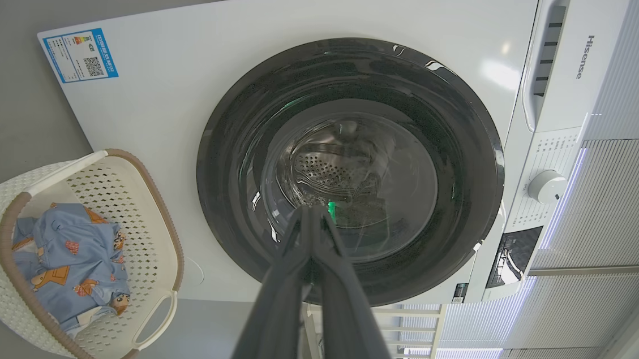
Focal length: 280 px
Input: Please tell me the depth of the surface at [597, 353] as seen from the camera. Report lengths in cm. Round it.
Output: 200
Input: Is the surface at [85, 202] more remote from the camera than the surface at [31, 320]?
Output: yes
Input: Please give distance of the surface at [597, 353] from the surface at [515, 18]. Report lengths in cm. Round it.
Output: 288
Input: How far is the surface at [613, 312] from where the picture was taken? Report lengths in cm. Round it.
Output: 176
Input: What distance is the surface at [381, 159] from the camera at? Report lengths in cm. Round it.
Output: 46
